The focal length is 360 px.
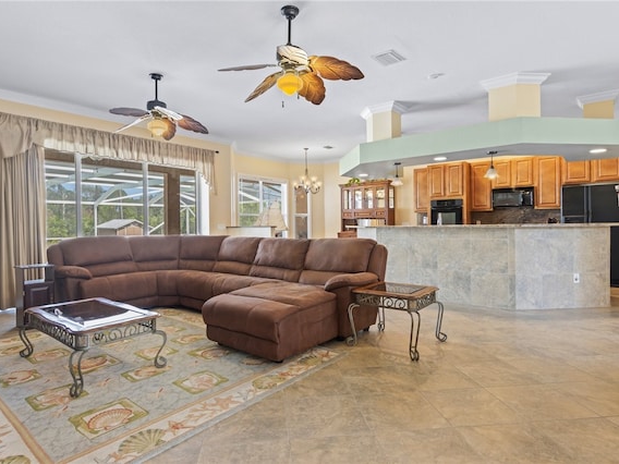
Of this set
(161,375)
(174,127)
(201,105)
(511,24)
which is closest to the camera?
(161,375)

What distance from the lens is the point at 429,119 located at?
19.3ft

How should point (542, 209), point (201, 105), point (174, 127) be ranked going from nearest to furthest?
point (174, 127)
point (201, 105)
point (542, 209)

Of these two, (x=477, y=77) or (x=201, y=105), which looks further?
(x=201, y=105)

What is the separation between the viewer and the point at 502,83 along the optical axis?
4327 mm

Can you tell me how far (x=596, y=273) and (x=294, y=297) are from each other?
4007 millimetres

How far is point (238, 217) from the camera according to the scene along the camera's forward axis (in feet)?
25.6

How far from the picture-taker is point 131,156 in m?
5.76

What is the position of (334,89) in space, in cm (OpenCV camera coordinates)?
(31, -179, 455)

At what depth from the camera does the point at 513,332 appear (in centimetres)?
357

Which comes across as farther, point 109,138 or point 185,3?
point 109,138

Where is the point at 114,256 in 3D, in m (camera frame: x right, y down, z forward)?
(-2.55, 0.32, 4.73)

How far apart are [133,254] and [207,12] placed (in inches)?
131

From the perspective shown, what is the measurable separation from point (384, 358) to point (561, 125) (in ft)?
11.2

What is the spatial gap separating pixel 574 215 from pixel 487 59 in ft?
12.4

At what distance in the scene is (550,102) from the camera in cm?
519

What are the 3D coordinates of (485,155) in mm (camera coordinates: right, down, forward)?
(2266, -989, 4674)

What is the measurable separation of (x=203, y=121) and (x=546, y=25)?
4.72 m

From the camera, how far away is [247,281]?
4.07 m

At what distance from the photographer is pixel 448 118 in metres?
5.85

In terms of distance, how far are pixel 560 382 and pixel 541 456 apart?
0.97 metres

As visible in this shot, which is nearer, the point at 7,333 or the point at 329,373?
the point at 329,373

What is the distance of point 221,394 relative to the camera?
2297 millimetres
